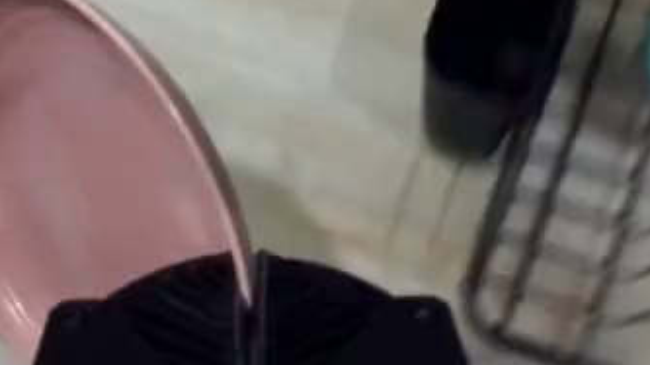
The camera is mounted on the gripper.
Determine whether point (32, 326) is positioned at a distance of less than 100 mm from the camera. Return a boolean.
False
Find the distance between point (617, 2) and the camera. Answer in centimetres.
48.2 cm
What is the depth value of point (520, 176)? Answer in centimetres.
45.7 cm
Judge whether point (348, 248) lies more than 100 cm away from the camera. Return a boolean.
False
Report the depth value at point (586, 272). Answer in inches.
17.5 in
